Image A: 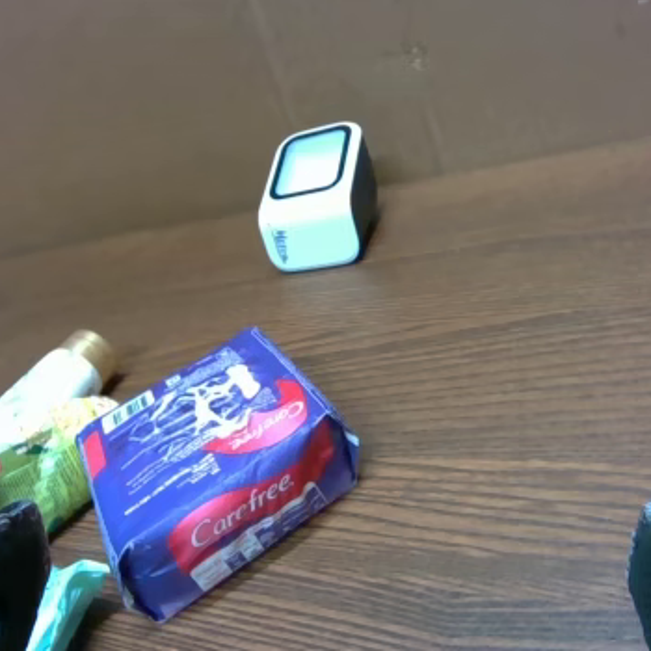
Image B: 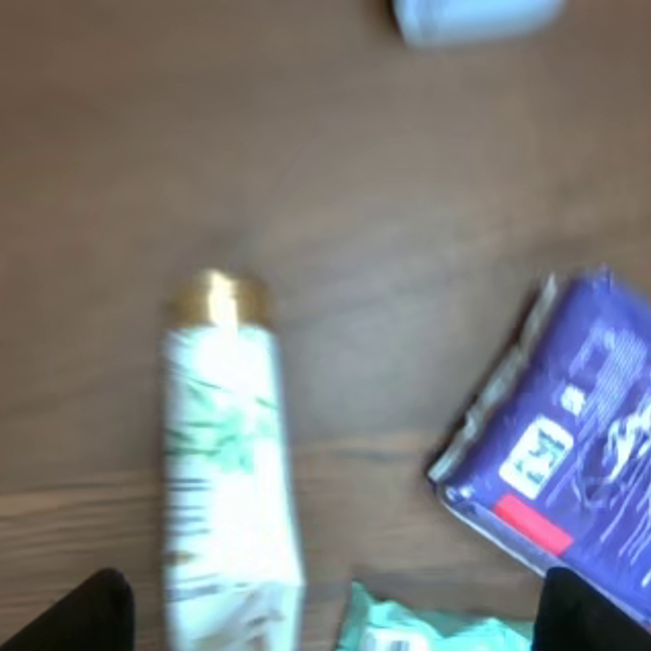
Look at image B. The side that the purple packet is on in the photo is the right.
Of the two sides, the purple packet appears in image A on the left.
